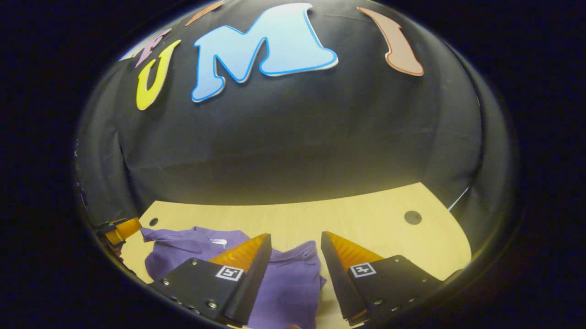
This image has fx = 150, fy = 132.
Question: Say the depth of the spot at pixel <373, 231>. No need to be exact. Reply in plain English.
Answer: Depth: 252 millimetres.

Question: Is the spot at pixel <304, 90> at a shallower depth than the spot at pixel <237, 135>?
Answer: yes

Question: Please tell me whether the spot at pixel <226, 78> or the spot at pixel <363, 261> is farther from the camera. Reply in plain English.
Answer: That would be the spot at pixel <226, 78>.

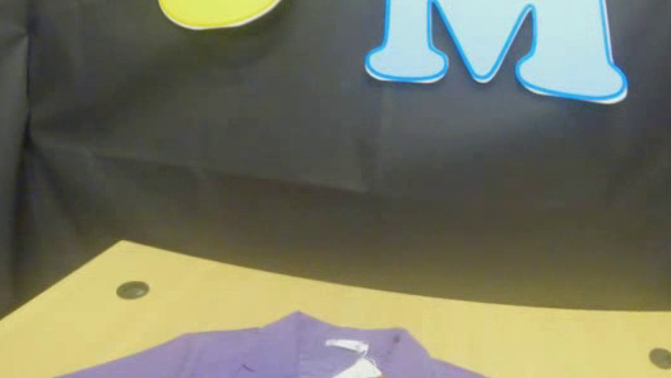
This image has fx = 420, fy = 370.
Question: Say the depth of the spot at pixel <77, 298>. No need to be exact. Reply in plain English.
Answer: Depth: 520 millimetres.

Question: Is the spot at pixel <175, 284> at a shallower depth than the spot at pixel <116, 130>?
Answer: yes

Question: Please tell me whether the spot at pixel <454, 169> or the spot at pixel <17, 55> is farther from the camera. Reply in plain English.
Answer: That would be the spot at pixel <17, 55>.

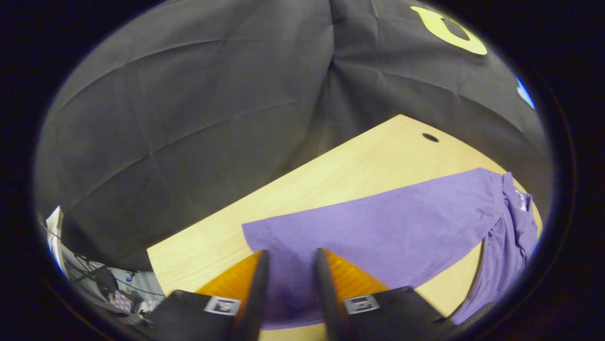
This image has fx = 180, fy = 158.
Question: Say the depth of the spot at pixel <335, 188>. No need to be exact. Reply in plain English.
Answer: Depth: 258 millimetres.

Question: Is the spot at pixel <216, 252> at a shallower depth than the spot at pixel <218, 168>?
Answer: yes

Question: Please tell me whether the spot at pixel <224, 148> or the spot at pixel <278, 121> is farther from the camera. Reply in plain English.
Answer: That would be the spot at pixel <278, 121>.

